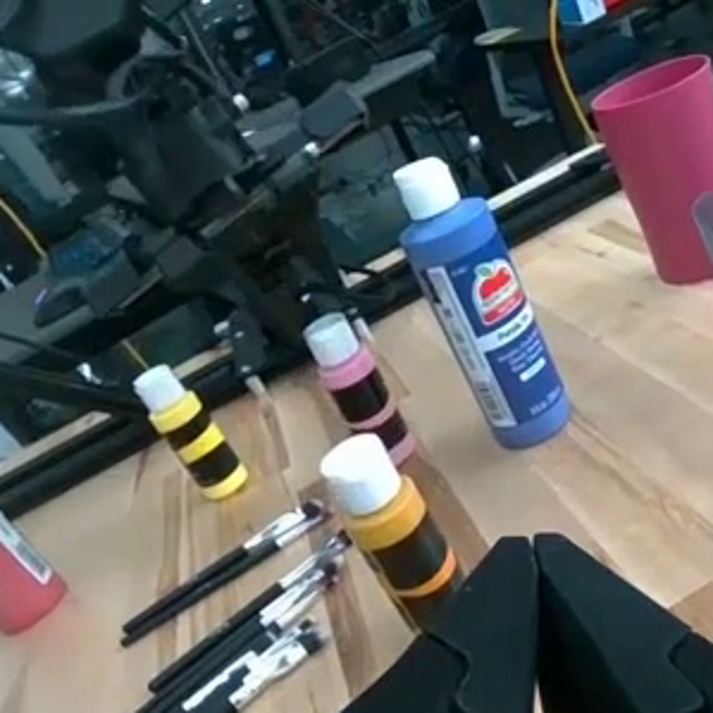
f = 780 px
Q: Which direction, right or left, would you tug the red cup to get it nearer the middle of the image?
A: Left.
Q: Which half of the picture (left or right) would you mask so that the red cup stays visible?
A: Left.
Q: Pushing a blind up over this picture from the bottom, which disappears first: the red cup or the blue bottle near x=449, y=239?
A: The blue bottle.
